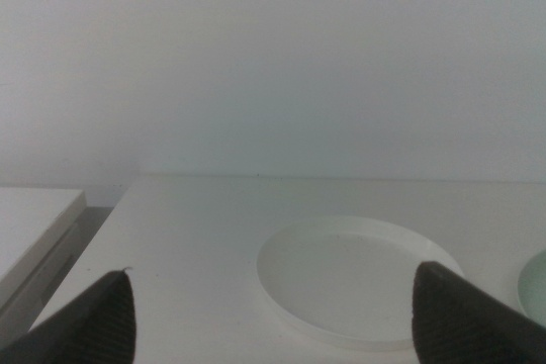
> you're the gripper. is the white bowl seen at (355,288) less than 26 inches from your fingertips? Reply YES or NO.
YES.
